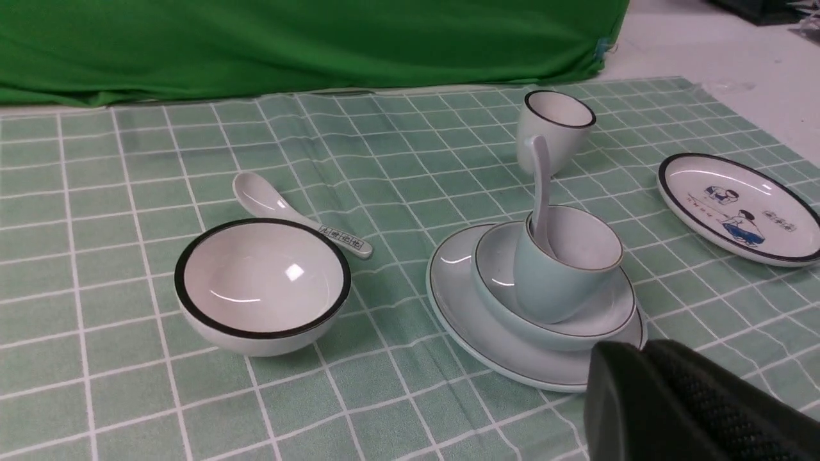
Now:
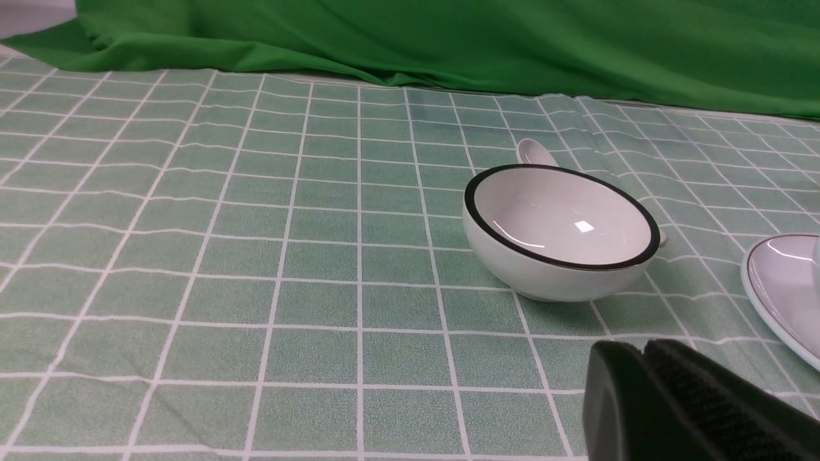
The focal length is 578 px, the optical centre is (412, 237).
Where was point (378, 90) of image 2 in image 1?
[82, 116]
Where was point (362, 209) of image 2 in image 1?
[79, 286]
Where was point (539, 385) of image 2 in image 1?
[266, 436]
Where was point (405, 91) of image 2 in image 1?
[113, 113]
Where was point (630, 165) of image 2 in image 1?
[344, 172]
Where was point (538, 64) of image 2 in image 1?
[251, 66]
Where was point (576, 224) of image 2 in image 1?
[287, 271]
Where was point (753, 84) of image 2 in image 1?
[447, 61]
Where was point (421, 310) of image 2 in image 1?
[152, 391]
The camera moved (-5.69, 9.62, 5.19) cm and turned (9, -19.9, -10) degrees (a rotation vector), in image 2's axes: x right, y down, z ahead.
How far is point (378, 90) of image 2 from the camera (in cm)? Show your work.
In image 1: (82, 116)
Lens distortion: small
Corrected for the turn = (82, 116) rotated by (-9, 19.9, 10) degrees = (330, 186)
Parallax in y = 186 - 90 = 96 px
Pixels from centre = 186 - 237 = -51 px
Depth = (focal length · move down - pixels from centre · move ahead) / parallax = (578 · 9.62 - (-51) · 5.19) / 96 = (5560.36 - (-264.69)) / 96 = 5825.05 / 96 = 60.7 cm
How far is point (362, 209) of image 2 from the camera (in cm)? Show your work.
In image 1: (79, 286)
Lens distortion: small
Corrected for the turn = (79, 286) rotated by (-9, 19.9, 10) degrees = (295, 331)
Parallax in y = 331 - 209 = 122 px
Pixels from centre = 331 - 237 = 94 px
Depth = (focal length · move down - pixels from centre · move ahead) / parallax = (578 · 9.62 - 94 · 5.19) / 122 = (5560.36 - 487.86) / 122 = 5072.5 / 122 = 41.6 cm
